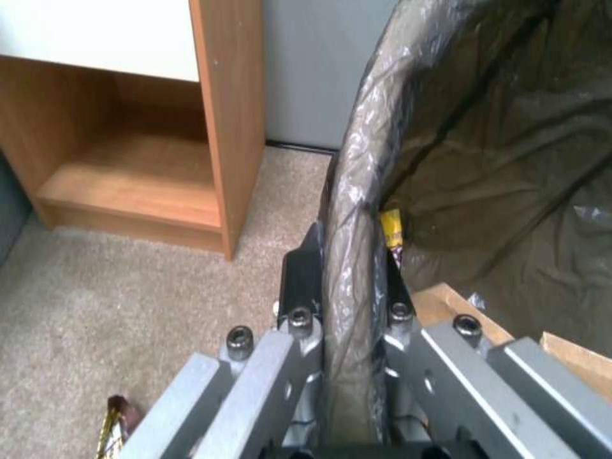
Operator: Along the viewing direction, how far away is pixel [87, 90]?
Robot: Depth: 28.0 inches.
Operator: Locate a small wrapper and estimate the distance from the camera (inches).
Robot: [114, 428], 17.3 inches
